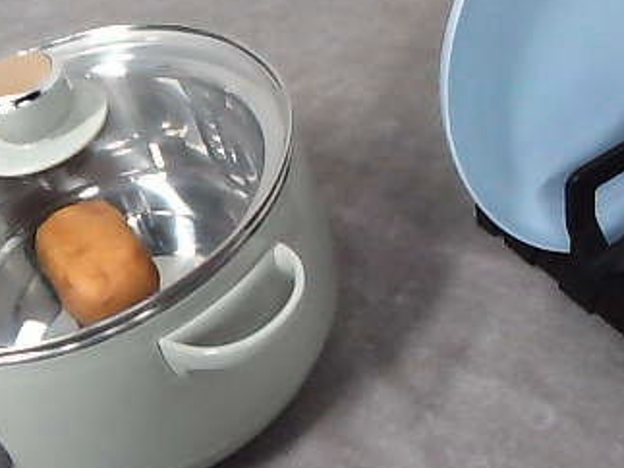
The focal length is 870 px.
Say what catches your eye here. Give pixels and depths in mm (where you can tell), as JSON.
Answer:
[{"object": "steamer", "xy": [89, 318]}, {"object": "brown-orange potato", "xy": [97, 262], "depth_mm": 441}]

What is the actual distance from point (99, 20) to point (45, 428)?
536 mm

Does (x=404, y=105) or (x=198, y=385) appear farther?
(x=404, y=105)

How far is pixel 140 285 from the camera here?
444 millimetres

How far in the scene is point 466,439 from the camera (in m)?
0.44

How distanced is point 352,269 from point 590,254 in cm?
13.6

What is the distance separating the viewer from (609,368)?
456mm

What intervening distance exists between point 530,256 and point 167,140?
220 millimetres

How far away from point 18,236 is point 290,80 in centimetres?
26.6

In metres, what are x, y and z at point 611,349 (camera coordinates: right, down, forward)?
(0.154, 0.060, 0.465)

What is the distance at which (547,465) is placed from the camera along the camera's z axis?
1.390 feet

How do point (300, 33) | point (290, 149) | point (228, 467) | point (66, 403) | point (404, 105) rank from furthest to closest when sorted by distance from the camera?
point (300, 33) > point (404, 105) > point (228, 467) > point (290, 149) > point (66, 403)

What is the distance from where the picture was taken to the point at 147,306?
14.09 inches

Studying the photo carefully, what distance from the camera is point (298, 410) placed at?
0.47m

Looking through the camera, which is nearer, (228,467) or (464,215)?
(228,467)

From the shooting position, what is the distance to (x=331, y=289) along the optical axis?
46.7cm

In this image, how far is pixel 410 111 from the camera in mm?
636

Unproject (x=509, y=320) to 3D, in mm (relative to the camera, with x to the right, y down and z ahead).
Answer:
(108, 48, 490)
